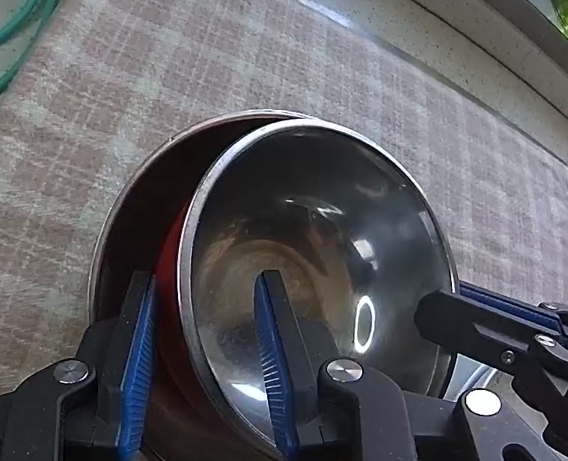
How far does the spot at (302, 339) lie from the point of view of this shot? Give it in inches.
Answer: Roughly 3.9 in.
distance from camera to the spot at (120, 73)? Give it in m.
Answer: Roughly 0.219 m.
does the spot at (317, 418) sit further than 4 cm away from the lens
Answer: Yes.
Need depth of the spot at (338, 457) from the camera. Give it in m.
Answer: Roughly 0.076 m.
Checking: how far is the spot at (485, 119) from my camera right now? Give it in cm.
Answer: Roughly 38.3 cm.
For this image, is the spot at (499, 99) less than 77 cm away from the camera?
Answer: Yes.
